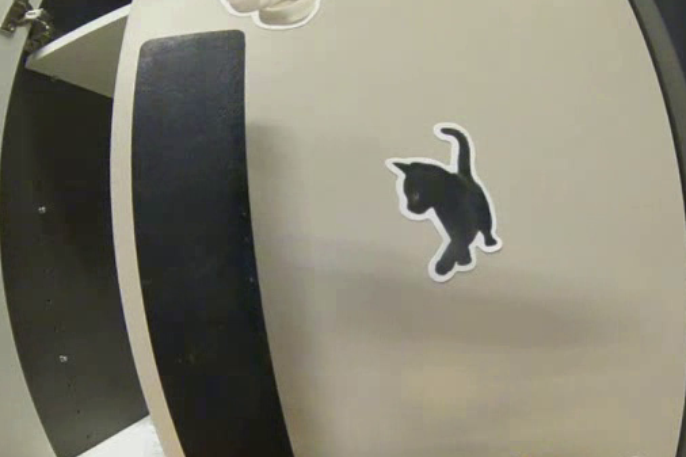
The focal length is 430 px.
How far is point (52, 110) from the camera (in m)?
0.354
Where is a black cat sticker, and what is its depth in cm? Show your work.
Position in the image: (439, 193)
Edge pixels: (404, 216), (485, 188)
Apparent span = √((485 - 404)² + (216 - 188)²) = 86 px
Physical span ≈ 3.2 cm
Distance from the camera = focal length · physical span / apparent span = 430 · 3.2 / 86 = 16.0 cm
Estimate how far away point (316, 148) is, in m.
0.143
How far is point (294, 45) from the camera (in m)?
0.138
